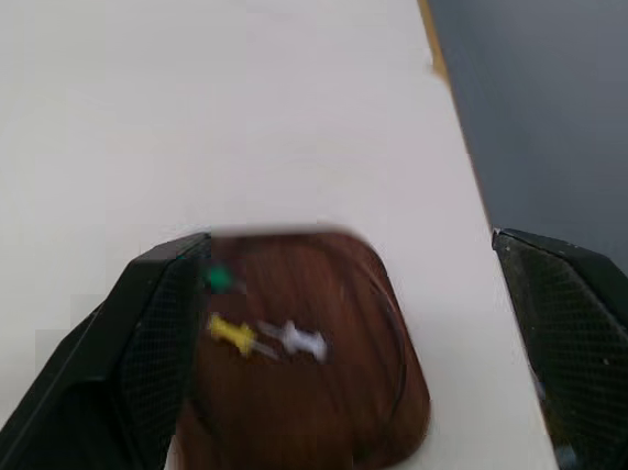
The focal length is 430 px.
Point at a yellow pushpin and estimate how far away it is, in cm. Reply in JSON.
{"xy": [242, 337], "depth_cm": 16.6}
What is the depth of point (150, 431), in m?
0.067
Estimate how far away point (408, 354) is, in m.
0.187
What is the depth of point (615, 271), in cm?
7.2
